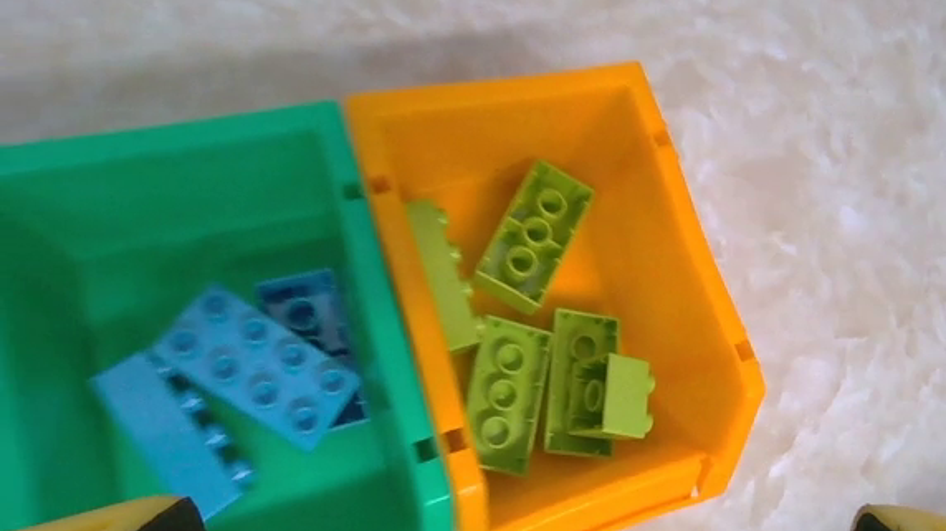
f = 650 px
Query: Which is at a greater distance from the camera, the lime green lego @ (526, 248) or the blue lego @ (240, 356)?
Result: the lime green lego
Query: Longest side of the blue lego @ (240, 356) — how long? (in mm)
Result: around 64 mm
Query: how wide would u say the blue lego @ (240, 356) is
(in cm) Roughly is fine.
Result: around 3 cm
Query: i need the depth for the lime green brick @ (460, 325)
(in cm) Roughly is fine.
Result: around 26 cm
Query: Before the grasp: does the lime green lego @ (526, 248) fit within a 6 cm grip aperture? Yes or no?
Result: yes
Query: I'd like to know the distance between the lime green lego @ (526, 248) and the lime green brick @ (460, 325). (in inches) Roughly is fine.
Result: around 2 in
